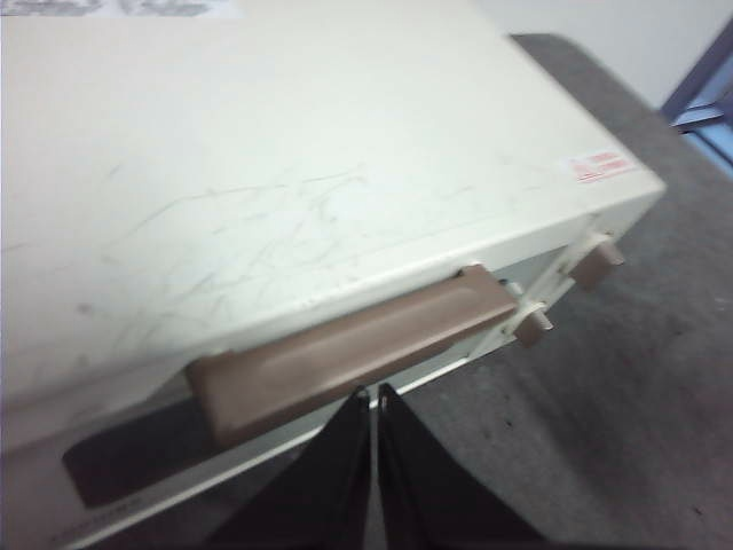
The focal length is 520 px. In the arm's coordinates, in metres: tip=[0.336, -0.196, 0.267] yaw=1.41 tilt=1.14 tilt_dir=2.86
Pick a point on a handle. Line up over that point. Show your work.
Handle: pixel (354, 351)
Spot straight below the gripper: (346, 440)
Offset right in the picture ≈ 0.004 m
Offset up in the picture ≈ 0.040 m
Picture right, in the arm's axes = (cos(yaw), sin(yaw)) = (cos(1.41), sin(1.41)) = (0.160, 0.987)
Picture up, in the arm's axes = (-sin(yaw), cos(yaw)) = (-0.987, 0.160)
Move = offset right · picture right + offset up · picture up = 0.004 · (0.160, 0.987) + 0.040 · (-0.987, 0.160) = (-0.039, 0.010) m
Goal = tip + move = (0.336, -0.196) + (-0.039, 0.010) = (0.297, -0.186) m
Distance to move = √((-0.039)² + 0.010²) = 0.040 m
Lined up before moving (within 0.02 m)? 0.040 ≥ 0.02, so no
